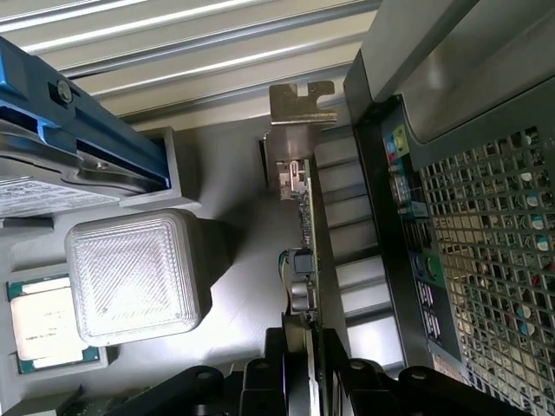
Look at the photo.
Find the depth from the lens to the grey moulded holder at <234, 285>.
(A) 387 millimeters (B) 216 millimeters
B
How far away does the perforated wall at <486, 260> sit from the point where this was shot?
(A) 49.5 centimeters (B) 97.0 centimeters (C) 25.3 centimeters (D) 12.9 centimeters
D
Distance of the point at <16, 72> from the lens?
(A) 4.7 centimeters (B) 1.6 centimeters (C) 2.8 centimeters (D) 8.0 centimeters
D
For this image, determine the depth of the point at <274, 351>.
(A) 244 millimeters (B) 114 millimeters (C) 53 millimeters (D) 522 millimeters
B
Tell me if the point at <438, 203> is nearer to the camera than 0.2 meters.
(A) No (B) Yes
B
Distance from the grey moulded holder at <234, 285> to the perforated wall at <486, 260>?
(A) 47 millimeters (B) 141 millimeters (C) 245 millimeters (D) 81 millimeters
B
